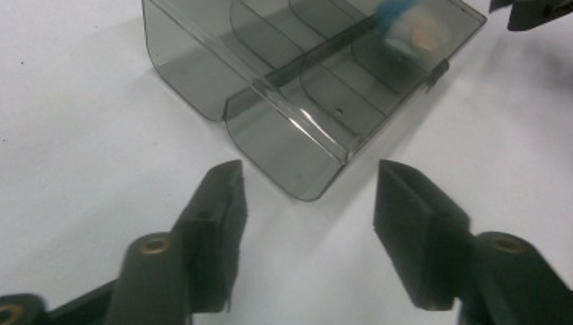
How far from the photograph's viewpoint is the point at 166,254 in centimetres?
6.6

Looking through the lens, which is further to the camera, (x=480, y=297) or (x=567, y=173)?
(x=567, y=173)

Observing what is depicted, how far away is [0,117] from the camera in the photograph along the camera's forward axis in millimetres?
145

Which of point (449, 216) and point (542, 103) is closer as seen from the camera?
point (449, 216)

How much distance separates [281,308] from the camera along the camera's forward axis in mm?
136

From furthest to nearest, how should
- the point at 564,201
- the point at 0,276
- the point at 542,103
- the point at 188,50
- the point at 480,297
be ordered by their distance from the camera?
the point at 542,103
the point at 564,201
the point at 188,50
the point at 0,276
the point at 480,297

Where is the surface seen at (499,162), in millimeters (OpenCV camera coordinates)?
(142, 0, 228)

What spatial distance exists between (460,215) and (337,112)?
0.13 m

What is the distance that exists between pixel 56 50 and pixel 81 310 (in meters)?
0.16

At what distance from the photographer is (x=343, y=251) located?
158mm

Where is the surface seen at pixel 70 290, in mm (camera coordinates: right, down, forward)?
(-78, 46, 118)

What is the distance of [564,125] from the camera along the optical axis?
0.914 ft

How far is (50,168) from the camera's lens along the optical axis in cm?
13.9

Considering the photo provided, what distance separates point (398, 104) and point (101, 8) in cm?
18.1

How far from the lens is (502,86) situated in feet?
0.93

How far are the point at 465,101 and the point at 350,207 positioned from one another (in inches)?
5.85

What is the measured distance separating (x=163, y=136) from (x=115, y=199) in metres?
0.04

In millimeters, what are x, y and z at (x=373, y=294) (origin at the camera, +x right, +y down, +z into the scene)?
(39, 59, 151)

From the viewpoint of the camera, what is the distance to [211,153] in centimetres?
16.7

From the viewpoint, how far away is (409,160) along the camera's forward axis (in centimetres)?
20.4

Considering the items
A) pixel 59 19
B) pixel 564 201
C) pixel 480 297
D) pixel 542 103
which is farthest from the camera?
pixel 542 103

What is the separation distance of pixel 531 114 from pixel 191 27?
0.888 ft
